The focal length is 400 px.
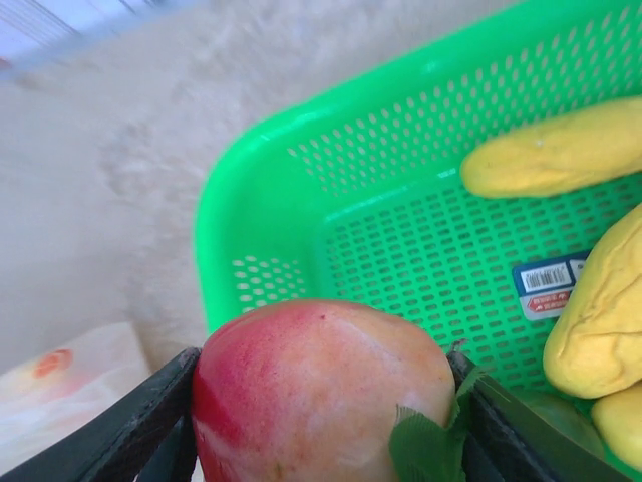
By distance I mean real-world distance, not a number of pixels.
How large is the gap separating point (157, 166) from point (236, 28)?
150 mm

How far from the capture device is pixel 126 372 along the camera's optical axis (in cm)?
31.0

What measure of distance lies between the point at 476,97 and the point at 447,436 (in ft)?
0.64

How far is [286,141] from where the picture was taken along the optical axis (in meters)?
0.23

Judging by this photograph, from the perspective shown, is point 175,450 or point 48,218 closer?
point 175,450

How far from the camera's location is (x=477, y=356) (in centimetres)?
25.0

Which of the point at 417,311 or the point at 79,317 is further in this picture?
the point at 79,317

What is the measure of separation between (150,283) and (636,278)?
351 millimetres

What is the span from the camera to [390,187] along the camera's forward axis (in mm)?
281

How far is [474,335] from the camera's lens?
0.829 feet

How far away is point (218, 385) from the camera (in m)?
0.08

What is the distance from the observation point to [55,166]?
0.43 meters

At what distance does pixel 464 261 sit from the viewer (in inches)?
10.31

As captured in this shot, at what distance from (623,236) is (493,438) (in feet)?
0.60

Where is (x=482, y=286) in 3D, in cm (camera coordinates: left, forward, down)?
(-10.6, 25.6, 3.1)

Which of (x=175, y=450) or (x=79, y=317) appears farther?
(x=79, y=317)

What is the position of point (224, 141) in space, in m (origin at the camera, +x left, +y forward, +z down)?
(0.085, 0.355, -0.088)
